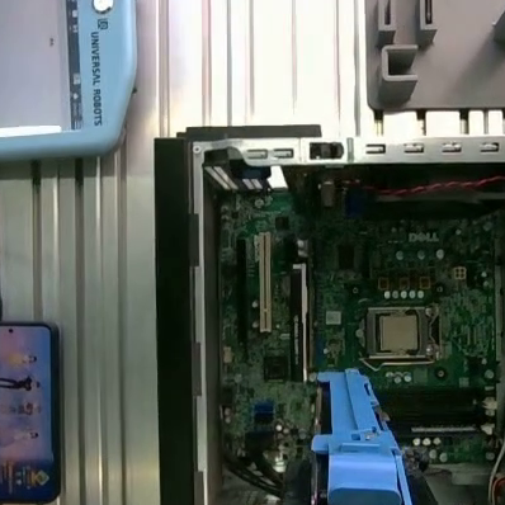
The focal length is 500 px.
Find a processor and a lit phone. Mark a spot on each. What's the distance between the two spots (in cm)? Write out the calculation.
Processor: at (399, 335), depth: about 44.1 cm
Lit phone: at (13, 411), depth: about 44.9 cm
Gap across the image: about 35.4 cm
Depth gap = 44.9 - 44.1 = 0.8 cm
Total distance = sqrt(gap across the image^2 + depth gap^2) = sqrt(35.4^2 + 0.8^2) = 35.4 cm
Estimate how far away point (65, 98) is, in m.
0.431
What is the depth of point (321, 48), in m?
0.461
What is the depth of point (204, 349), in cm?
29.8
